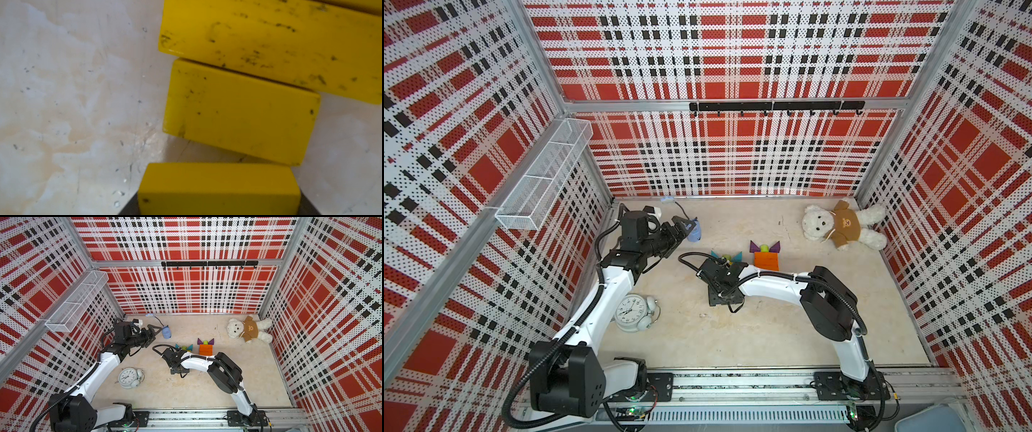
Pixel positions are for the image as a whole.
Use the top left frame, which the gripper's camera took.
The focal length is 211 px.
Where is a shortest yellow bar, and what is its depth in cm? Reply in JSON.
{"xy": [239, 112], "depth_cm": 8.7}
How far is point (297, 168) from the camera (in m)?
0.10
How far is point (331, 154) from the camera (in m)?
0.10
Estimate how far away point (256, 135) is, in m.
0.09
